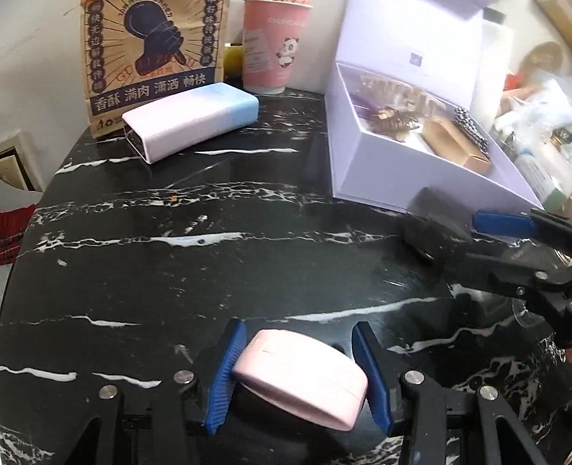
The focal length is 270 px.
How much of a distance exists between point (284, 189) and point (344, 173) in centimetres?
4.6

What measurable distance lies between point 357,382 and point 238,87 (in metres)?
0.365

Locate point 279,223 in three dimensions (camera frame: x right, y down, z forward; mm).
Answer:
(-4, -6, 175)

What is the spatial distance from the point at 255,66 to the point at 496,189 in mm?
299

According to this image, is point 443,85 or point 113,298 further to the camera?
point 443,85

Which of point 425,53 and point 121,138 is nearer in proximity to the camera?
point 121,138

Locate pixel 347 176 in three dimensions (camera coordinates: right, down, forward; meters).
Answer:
(0.044, -0.041, 0.184)

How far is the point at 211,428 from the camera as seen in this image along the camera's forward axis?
60 millimetres

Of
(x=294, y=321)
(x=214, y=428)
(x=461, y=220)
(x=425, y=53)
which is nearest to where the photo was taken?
(x=214, y=428)

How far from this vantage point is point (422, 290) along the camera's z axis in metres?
0.157

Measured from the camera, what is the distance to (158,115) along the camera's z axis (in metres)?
0.193

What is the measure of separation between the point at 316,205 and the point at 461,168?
117mm

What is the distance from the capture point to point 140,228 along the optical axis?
0.155 m

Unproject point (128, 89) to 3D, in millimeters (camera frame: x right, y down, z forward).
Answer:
(-155, -145, 199)

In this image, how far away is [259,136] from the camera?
0.244 metres

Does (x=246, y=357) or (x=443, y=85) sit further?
(x=443, y=85)

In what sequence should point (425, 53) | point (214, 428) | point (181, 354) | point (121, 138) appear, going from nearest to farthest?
1. point (214, 428)
2. point (181, 354)
3. point (121, 138)
4. point (425, 53)

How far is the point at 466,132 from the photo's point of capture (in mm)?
270

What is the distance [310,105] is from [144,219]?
253 millimetres

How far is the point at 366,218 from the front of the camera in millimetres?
192

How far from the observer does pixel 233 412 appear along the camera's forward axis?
98mm

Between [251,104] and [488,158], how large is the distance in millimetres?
295

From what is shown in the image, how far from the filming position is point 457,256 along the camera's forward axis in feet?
0.494
